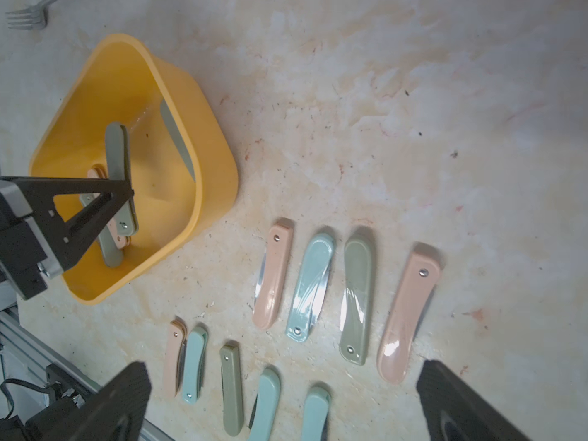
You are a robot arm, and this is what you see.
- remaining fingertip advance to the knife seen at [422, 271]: 4 inches.
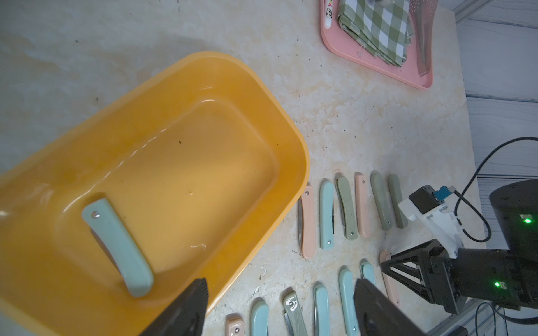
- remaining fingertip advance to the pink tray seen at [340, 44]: 13 inches.
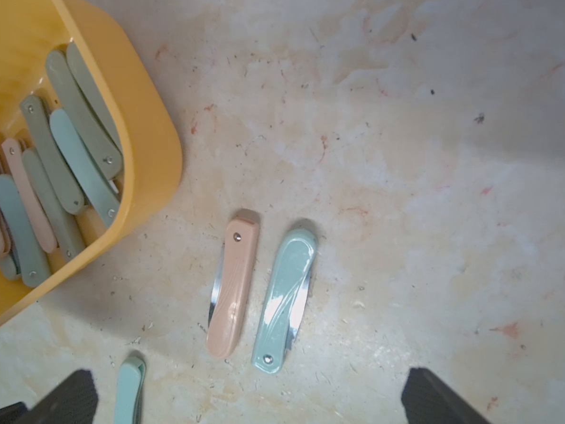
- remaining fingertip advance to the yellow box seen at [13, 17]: 6 inches.
